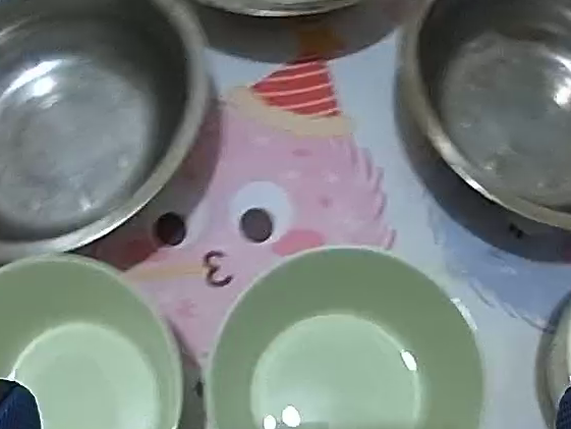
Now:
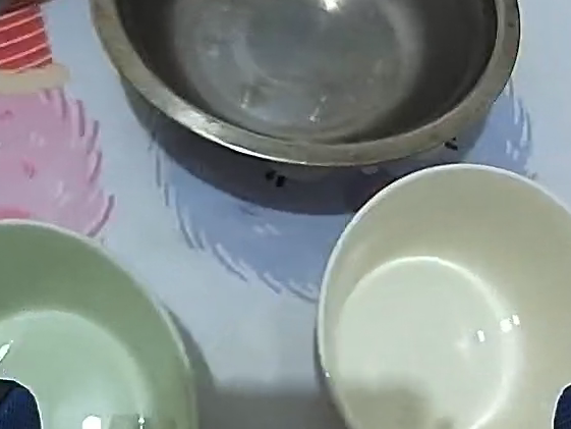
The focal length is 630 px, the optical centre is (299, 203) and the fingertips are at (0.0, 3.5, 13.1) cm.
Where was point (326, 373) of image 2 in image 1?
[551, 386]
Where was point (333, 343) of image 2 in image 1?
[562, 365]
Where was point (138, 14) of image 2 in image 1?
[429, 90]
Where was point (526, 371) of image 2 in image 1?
out of view
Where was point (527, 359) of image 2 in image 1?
out of view
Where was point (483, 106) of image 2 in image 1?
out of view
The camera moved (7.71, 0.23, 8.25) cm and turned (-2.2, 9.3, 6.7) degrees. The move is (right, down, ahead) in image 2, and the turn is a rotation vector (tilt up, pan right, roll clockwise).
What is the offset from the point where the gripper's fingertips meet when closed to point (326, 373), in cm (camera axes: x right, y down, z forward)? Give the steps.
In image 1: (551, 386)
Lens distortion: too large to triangulate
Depth by eye ≈ 20.0 cm
Right of the camera = (x - centre x) · depth / focal length = (326 - 299) · 20.0 / 630 = 0.9 cm
Down from the camera = (y - centre y) · depth / focal length = (373 - 203) · 20.0 / 630 = 5.4 cm
Offset = (right, down, depth) - fingertips = (0.9, 5.4, 20.0) - (0.0, 3.5, 13.1) = (0.9, 1.9, 6.9) cm
Is that point where the fingertips would close? no
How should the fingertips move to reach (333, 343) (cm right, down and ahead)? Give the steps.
In image 1: (562, 365)
Lens distortion: too large to triangulate
Depth by eye ≈ 21.8 cm
Right of the camera = (x - centre x) · depth / focal length = (333 - 299) · 21.8 / 630 = 1.2 cm
Down from the camera = (y - centre y) · depth / focal length = (343 - 203) · 21.8 / 630 = 4.8 cm
Offset = (right, down, depth) - fingertips = (1.2, 4.8, 21.8) - (0.0, 3.5, 13.1) = (1.2, 1.3, 8.7) cm
Is that point where the fingertips would close? no
